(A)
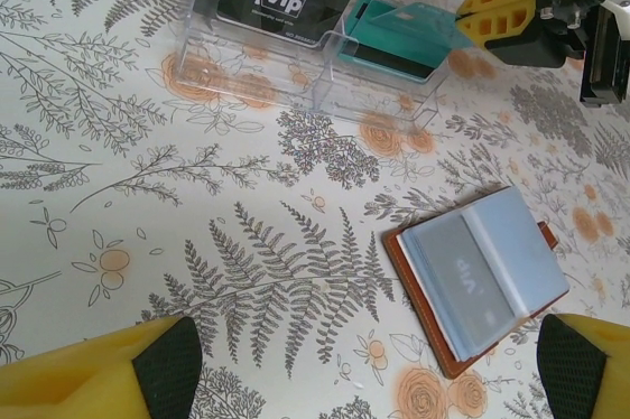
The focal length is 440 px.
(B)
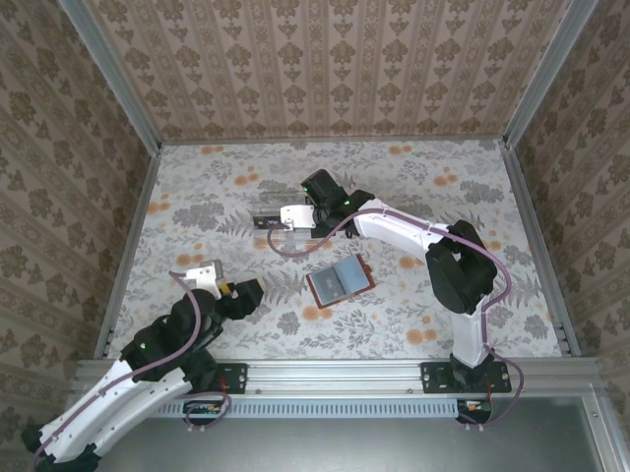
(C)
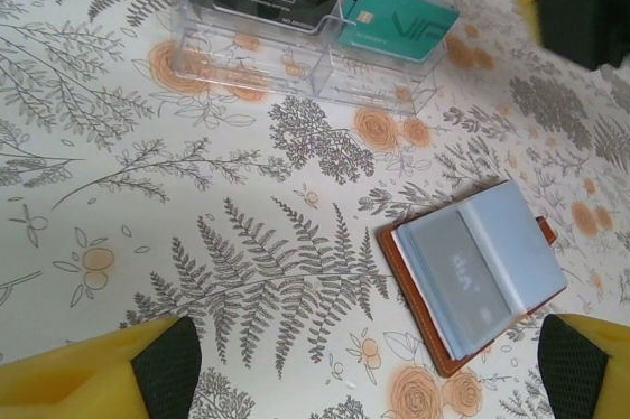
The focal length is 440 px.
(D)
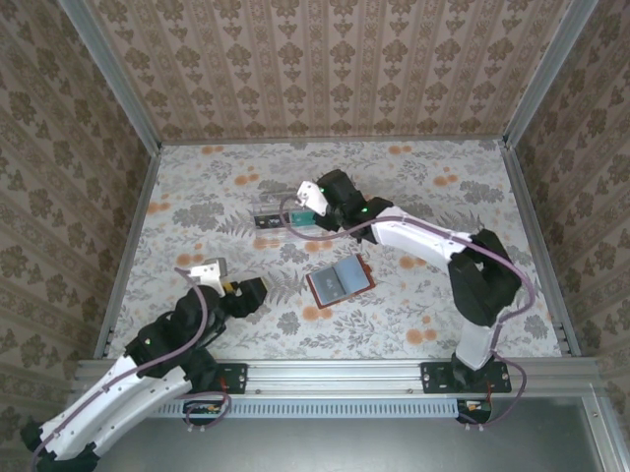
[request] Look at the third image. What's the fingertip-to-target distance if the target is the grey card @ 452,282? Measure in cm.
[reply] Roughly 22.1 centimetres.
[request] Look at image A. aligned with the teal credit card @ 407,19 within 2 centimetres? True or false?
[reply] false
